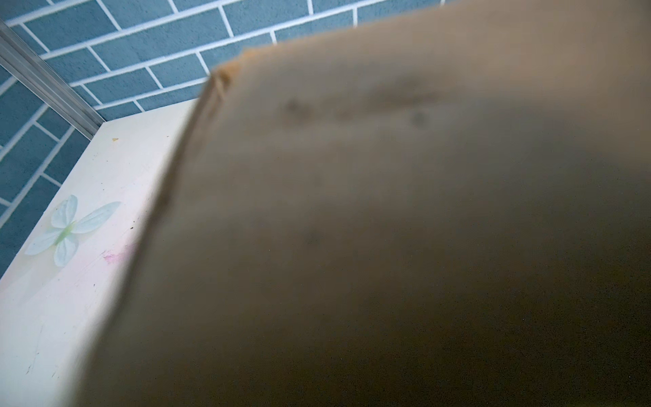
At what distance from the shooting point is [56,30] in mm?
334

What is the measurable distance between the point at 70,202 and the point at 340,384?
0.413 m

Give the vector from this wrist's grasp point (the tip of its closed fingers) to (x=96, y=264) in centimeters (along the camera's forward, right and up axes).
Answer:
(15.2, -23.7, 0.9)

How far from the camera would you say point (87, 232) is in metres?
0.273

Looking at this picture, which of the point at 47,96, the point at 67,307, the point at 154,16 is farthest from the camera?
the point at 47,96

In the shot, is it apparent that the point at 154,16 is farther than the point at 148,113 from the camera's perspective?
No

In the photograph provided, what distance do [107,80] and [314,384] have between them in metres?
0.553

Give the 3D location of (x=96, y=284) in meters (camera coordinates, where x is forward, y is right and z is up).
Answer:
(0.232, -0.224, -0.058)

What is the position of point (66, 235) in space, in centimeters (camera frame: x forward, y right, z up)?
(27.9, -30.6, -1.4)

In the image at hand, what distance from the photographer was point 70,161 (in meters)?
0.406

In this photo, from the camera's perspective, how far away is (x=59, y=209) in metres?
0.309

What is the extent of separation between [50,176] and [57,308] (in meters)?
0.276

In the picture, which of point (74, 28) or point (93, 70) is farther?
point (93, 70)

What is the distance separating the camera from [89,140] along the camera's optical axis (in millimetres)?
437

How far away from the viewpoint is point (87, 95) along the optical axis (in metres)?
0.409

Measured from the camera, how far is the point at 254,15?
1.092 ft

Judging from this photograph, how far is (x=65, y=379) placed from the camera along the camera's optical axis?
0.188 metres

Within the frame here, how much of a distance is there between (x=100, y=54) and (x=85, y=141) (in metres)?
0.158

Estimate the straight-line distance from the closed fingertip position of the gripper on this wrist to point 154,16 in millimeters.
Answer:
464

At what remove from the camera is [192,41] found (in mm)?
355

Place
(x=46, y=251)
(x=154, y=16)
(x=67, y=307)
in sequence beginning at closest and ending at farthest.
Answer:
(x=67, y=307) < (x=46, y=251) < (x=154, y=16)

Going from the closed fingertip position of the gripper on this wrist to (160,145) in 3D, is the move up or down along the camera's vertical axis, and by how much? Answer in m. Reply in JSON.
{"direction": "up", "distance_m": 0.157}

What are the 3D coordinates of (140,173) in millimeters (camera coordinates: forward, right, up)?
(311, -240, 63)

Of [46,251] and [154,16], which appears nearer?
[46,251]

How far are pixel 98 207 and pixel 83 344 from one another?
16.8cm

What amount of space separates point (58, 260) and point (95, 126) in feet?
0.959
